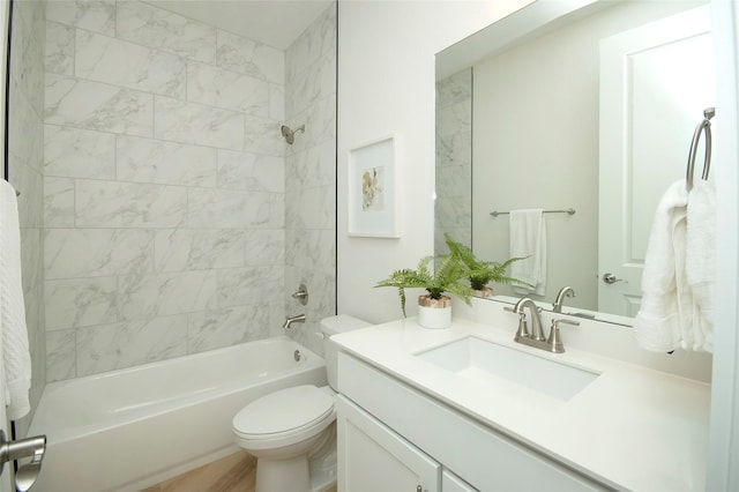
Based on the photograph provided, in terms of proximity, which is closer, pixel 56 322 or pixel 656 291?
pixel 656 291

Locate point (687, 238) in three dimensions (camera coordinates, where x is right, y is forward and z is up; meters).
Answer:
(0.58, 0.59, 0.01)

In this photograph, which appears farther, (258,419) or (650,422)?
(258,419)

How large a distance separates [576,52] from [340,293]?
5.25 feet

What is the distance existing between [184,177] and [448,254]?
6.07 ft

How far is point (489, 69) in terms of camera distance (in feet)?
4.19

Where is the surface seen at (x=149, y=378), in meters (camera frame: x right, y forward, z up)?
(-1.38, 2.03, -0.83)

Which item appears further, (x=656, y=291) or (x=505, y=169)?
(x=505, y=169)

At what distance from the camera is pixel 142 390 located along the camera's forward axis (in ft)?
6.58

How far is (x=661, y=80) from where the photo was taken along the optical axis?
874 millimetres

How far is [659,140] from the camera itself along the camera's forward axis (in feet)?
2.88

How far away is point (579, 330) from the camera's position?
1.02m

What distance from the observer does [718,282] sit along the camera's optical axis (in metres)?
0.41

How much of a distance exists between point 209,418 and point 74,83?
2.01 metres

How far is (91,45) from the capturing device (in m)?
1.88

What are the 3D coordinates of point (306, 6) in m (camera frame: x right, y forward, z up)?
(-0.40, 2.07, 1.53)

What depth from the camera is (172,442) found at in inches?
61.8

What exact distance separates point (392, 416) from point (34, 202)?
77.0 inches

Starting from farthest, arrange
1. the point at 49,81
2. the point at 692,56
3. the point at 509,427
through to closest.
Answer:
the point at 49,81
the point at 692,56
the point at 509,427

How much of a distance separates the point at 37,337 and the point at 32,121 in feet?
3.43

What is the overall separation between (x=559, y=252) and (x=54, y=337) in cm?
257

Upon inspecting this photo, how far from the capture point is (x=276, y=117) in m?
2.55

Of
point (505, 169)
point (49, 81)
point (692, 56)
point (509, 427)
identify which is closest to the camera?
point (509, 427)
